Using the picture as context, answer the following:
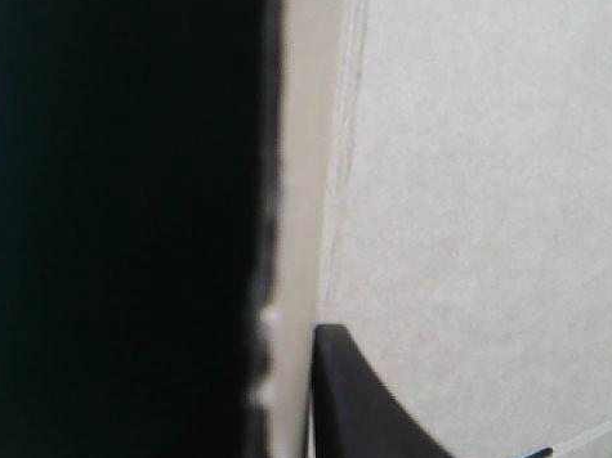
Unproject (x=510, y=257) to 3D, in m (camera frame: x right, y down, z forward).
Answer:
(0.065, 0.009, 0.204)

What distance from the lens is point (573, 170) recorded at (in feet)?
0.70

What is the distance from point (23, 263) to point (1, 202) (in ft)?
0.04

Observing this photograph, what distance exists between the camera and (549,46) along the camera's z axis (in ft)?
0.63

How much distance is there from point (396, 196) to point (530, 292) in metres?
0.08

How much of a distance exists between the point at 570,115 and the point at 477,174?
0.04m

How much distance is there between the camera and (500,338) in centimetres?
21.2

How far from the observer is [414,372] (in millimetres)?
189

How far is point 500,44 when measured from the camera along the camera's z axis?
178 millimetres

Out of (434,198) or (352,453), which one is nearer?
(352,453)

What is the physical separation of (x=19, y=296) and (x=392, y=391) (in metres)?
0.11

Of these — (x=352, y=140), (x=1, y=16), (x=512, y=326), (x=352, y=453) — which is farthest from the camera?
(x=512, y=326)

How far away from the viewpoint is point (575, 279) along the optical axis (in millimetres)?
230

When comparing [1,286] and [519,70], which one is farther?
[519,70]

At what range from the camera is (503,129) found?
7.37 inches

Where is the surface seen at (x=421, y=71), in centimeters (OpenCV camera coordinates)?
(3.0, -4.0, 16.3)

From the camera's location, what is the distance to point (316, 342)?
109 mm

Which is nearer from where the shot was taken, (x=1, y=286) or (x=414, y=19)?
(x=1, y=286)

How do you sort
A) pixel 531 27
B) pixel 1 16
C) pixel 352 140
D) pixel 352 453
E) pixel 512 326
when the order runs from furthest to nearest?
pixel 512 326 → pixel 531 27 → pixel 352 140 → pixel 1 16 → pixel 352 453

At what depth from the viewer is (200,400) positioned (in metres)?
0.15

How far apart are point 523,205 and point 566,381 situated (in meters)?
0.08

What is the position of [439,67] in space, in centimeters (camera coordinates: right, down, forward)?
(3.5, -4.2, 16.6)

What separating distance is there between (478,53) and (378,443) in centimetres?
12.6
